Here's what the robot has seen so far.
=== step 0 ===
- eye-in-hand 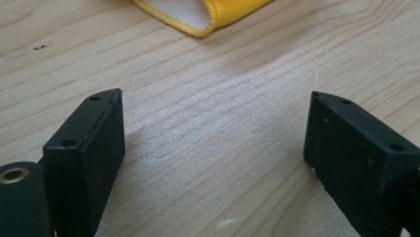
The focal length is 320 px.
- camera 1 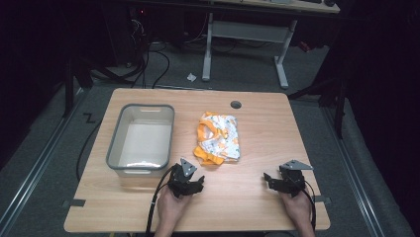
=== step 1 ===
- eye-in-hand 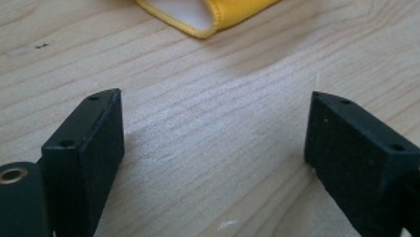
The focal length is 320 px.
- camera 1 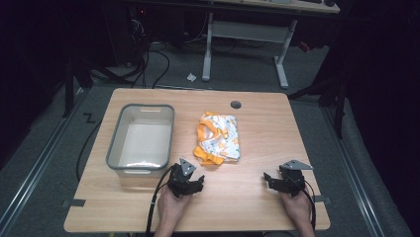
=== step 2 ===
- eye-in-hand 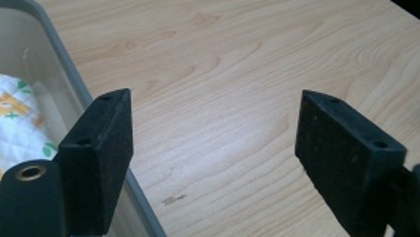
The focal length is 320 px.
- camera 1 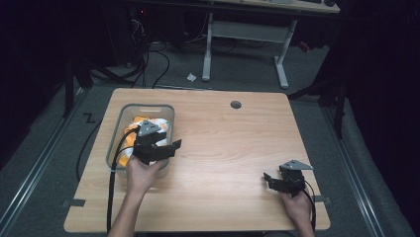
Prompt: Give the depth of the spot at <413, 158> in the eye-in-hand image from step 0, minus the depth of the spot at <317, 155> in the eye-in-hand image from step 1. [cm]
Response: -2.9 cm

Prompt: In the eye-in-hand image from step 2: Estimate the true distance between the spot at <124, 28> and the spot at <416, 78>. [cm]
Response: 35.6 cm

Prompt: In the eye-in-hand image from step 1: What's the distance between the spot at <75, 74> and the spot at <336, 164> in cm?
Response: 9.3 cm

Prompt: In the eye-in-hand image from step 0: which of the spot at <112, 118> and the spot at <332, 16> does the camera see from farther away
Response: the spot at <332, 16>

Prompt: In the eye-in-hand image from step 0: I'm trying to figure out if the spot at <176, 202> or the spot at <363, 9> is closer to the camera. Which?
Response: the spot at <176, 202>

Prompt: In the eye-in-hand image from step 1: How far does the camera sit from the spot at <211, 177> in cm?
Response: 10.5 cm

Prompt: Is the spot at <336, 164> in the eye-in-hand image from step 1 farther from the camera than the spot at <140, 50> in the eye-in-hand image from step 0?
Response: no

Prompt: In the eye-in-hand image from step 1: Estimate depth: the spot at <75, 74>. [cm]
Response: 11.7 cm

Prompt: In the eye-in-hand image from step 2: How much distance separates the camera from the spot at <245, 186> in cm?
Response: 27.1 cm

